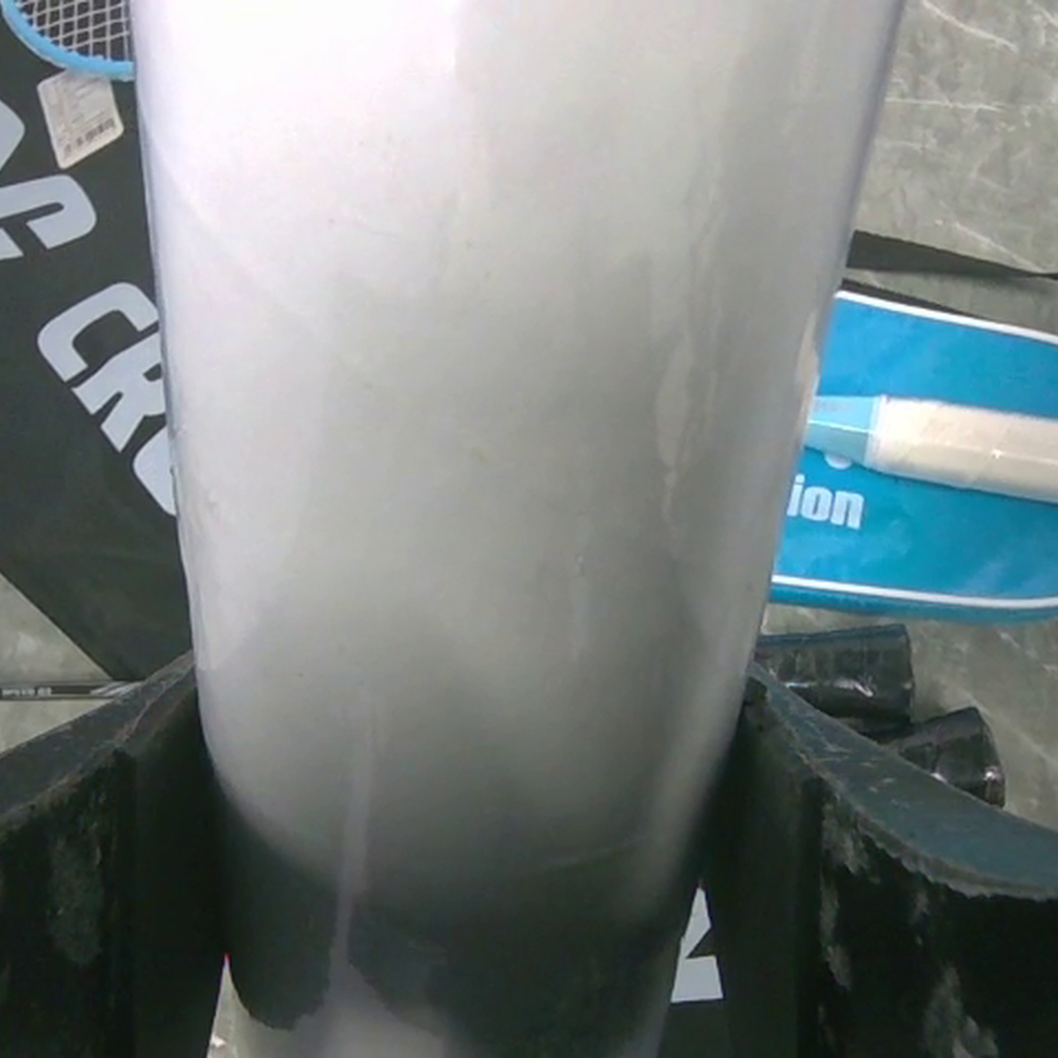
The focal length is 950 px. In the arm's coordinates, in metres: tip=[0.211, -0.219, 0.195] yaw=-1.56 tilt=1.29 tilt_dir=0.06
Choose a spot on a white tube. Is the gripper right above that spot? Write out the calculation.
White tube: pixel (505, 199)
Going straight down, the gripper lands at: (481, 646)
Error right in the image ≈ 0.020 m
Error up in the image ≈ 0.004 m
Image right, in the arm's axes = (cos(yaw), sin(yaw)) = (cos(-1.56), sin(-1.56)) = (0.011, -1.000)
Image up, in the arm's axes = (-sin(yaw), cos(yaw)) = (1.000, 0.011)
Move = error right × image right + error up × image up = 0.020 × (0.011, -1.000) + 0.004 × (1.000, 0.011) = (0.004, -0.020) m
Goal = tip + move = (0.211, -0.219) + (0.004, -0.020) = (0.215, -0.239) m
Length of the move = √(0.004² + (-0.020)²) = 0.02040 m
Lined up (within 0.02 m)? 0.02040 ≥ 0.02, so no
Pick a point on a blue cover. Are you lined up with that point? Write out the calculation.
Blue cover: pixel (909, 549)
Going straight down, the gripper lands at: (481, 646)
Error right in the image ≈ 0.110 m
Error up in the image ≈ 0.077 m
Image right, in the arm's axes = (cos(yaw), sin(yaw)) = (cos(-1.56), sin(-1.56)) = (0.011, -1.000)
Image up, in the arm's axes = (-sin(yaw), cos(yaw)) = (1.000, 0.011)
Move = error right × image right + error up × image up = 0.110 × (0.011, -1.000) + 0.077 × (1.000, 0.011) = (0.078, -0.109) m
Goal = tip + move = (0.211, -0.219) + (0.078, -0.109) = (0.289, -0.328) m
Length of the move = √(0.078² + (-0.109)²) = 0.134 m
Lined up (within 0.02 m)? 0.134 ≥ 0.02, so no
